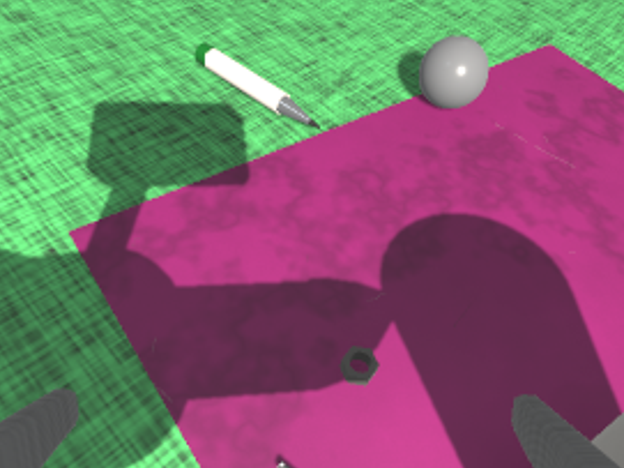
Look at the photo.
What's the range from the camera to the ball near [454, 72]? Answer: 10.9 inches
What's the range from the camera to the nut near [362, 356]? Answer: 7.5 inches
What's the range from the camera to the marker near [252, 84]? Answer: 11.2 inches
